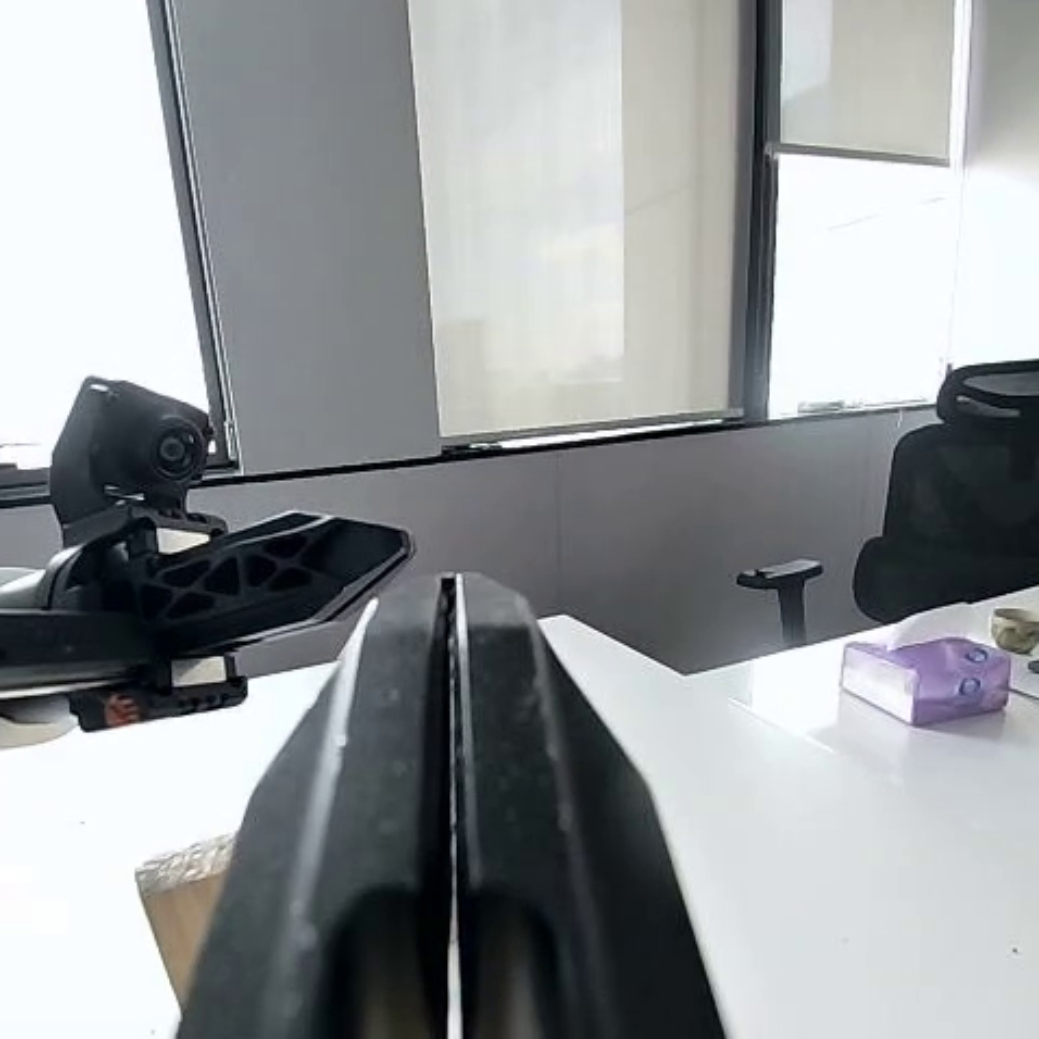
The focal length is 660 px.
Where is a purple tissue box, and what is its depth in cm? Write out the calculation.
Location: (946, 679)
Opposite edges: (924, 643), (929, 724)
Size in pixels = sqrt((929 - 924)**2 + (724 - 643)**2) = 81 px
Real size ~ 8.0 cm
Distance = focal length * real size / size in pixels = 660 * 8.0 / 81 = 65.2 cm
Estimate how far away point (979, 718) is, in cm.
66.6
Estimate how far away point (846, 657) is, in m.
0.73
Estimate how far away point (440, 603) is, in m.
0.08
